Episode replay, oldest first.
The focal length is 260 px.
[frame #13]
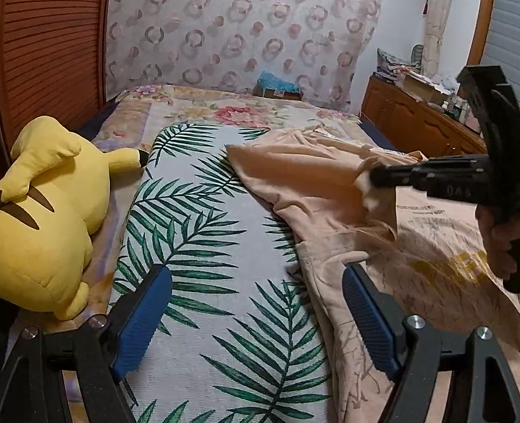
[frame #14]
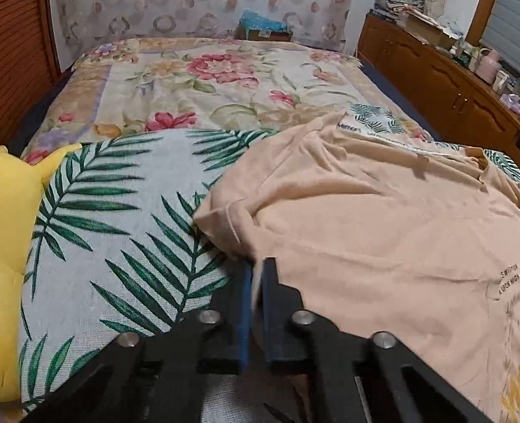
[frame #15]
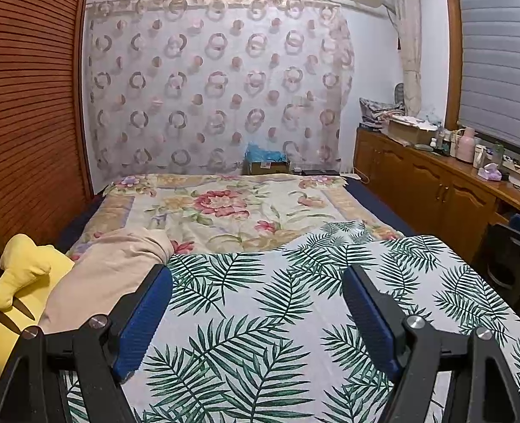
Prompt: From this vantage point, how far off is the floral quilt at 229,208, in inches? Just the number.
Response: 45.2

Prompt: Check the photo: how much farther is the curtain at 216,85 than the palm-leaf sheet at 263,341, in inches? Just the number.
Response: 60.8

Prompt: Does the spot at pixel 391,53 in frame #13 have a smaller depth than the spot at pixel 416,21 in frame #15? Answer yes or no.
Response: no

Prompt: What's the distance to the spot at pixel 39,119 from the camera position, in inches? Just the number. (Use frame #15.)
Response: 25.1

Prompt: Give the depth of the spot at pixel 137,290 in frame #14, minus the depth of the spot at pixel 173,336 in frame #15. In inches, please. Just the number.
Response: -5.9

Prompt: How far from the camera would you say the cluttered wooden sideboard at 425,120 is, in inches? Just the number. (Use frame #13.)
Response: 58.7

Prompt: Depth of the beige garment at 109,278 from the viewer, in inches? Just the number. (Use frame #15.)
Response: 11.2

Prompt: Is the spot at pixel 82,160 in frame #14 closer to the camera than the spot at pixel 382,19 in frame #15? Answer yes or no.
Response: yes

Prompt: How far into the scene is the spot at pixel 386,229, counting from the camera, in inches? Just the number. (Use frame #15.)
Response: 40.8

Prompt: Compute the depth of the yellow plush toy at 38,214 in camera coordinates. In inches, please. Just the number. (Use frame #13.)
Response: 11.6

